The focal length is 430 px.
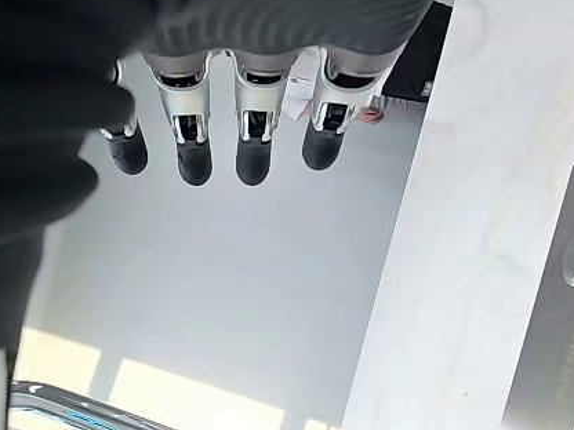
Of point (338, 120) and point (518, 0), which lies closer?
point (338, 120)

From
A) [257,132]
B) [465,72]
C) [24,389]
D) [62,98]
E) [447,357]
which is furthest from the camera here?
[465,72]

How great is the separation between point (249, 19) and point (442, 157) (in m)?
0.743

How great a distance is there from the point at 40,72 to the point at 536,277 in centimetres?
43.4

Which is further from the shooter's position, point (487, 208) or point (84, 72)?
point (487, 208)

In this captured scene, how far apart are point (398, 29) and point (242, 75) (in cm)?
5.1

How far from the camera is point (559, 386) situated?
1.024 ft

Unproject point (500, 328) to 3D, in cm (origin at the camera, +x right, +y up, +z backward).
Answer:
(19.4, -10.6, -44.0)

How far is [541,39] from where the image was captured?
54.3 cm

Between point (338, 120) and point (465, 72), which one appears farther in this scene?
point (465, 72)

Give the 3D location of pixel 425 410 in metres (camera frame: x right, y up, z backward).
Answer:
(0.164, -0.236, -0.553)

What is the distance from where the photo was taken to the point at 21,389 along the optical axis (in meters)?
0.304

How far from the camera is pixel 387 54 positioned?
10.8 centimetres

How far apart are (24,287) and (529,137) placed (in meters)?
0.535

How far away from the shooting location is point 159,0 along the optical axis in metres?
0.067

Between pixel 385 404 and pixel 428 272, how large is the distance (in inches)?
8.92

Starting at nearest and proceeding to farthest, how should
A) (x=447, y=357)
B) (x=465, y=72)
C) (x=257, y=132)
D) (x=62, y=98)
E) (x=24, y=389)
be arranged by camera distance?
(x=62, y=98) < (x=257, y=132) < (x=24, y=389) < (x=447, y=357) < (x=465, y=72)

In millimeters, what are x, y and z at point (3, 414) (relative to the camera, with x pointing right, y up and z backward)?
(-48, -34, -67)

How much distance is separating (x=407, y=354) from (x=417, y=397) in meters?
0.094

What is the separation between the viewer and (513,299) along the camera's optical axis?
0.433 meters

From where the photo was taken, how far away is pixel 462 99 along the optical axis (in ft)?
2.502

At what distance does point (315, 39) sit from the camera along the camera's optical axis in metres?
0.093

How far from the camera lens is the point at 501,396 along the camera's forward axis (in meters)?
0.407
